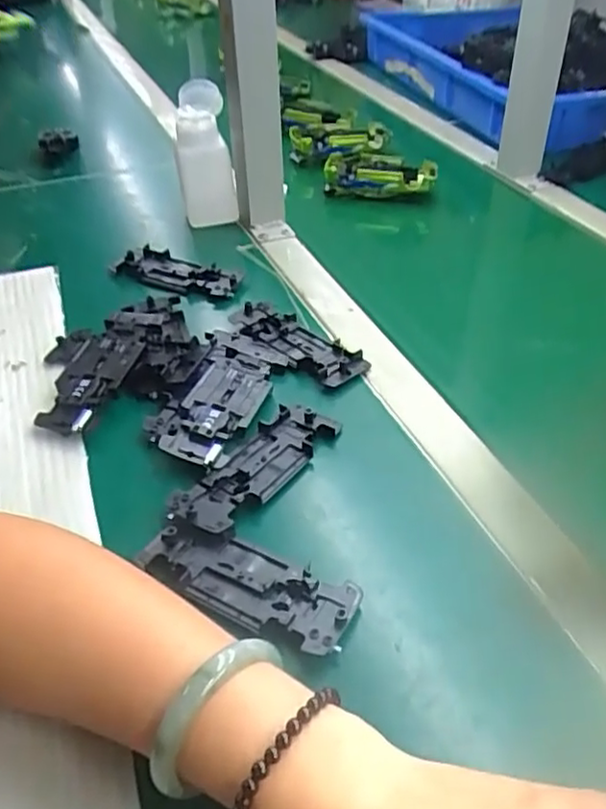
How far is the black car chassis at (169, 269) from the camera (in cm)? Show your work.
Edges: (124, 256), (236, 293)
Actual span ≈ 10.8 cm
Span in the image = √((236 - 124)² + (293 - 256)²) = 118 px
Focal length ≈ 640 px
Depth = focal length × actual span / span in the image = 640 × 10.8 / 118 = 58.6 cm
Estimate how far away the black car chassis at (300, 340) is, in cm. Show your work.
Edges: (236, 313), (354, 378)
Actual span ≈ 10.8 cm
Span in the image = √((354 - 236)² + (378 - 313)²) = 135 px
Depth = focal length × actual span / span in the image = 640 × 10.8 / 135 = 51.2 cm
